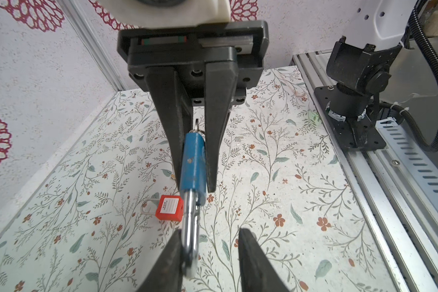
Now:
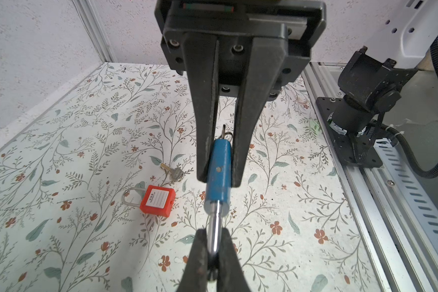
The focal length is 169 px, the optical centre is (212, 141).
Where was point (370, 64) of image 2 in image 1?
[352, 52]
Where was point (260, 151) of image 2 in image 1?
[260, 150]
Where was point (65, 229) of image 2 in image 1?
[98, 240]
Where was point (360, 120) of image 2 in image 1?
[357, 104]
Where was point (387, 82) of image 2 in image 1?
[372, 65]
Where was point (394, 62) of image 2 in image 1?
[373, 46]
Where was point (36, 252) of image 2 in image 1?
[78, 261]
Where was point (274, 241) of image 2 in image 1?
[278, 233]
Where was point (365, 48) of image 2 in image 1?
[344, 37]
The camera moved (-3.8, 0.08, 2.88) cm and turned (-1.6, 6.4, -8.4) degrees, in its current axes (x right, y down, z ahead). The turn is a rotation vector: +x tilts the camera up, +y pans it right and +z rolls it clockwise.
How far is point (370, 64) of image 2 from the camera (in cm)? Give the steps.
Match in image 1: (352, 52)
Lens distortion: small, but non-square pixels can throw off triangulation
Estimated depth ≈ 27.6 cm
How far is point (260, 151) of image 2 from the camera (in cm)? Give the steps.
Match in image 1: (260, 150)
Lens distortion: small
Corrected for the turn = (260, 150) rotated by (1.6, -6.4, 8.4) degrees = (239, 150)
Disparity in x = 239 − 260 = -21 px
Pixels from centre = 239 − 212 = 27 px
Depth = (focal length × move right − pixels from centre × move ahead) ÷ disparity = (169 × (-3.8) − 27 × 2.88) ÷ (-21) = (-642.2 − 77.76) ÷ (-21) = -719.96 ÷ (-21) = 34.3 cm
